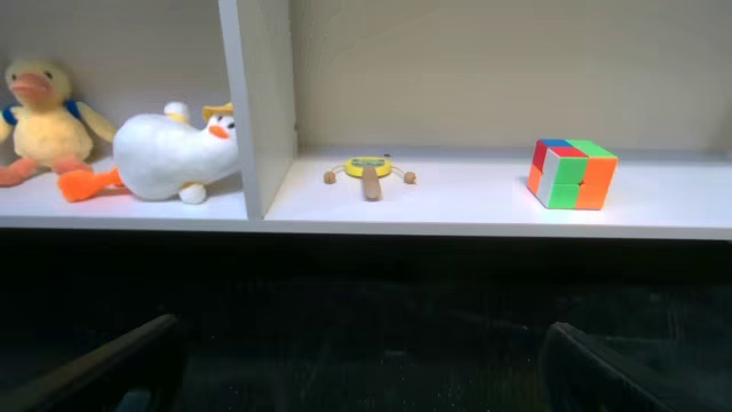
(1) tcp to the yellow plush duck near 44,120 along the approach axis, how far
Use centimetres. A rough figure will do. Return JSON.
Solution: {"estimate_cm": 30}
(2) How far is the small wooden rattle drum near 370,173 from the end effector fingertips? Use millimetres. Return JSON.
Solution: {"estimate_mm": 290}
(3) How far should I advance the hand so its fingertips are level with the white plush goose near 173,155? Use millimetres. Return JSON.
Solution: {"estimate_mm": 218}
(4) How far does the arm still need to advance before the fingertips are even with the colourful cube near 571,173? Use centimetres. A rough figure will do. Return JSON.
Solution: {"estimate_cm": 22}
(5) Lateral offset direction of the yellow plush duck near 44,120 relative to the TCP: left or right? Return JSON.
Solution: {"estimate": "left"}
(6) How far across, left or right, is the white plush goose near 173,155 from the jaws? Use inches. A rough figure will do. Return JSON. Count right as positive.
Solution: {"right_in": -6}
